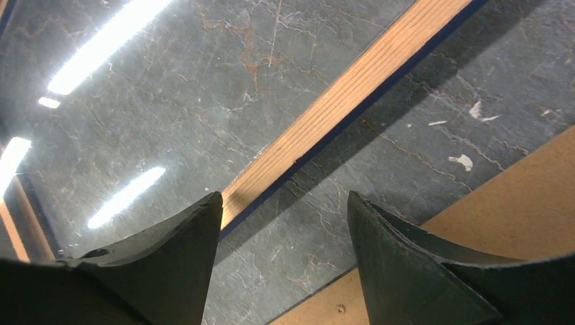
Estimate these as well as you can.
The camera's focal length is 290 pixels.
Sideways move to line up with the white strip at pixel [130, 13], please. 0.126 meters to the left
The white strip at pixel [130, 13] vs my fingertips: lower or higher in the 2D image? higher
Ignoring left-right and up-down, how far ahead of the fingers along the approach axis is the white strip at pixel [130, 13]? 0.163 meters
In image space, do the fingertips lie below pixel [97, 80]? yes
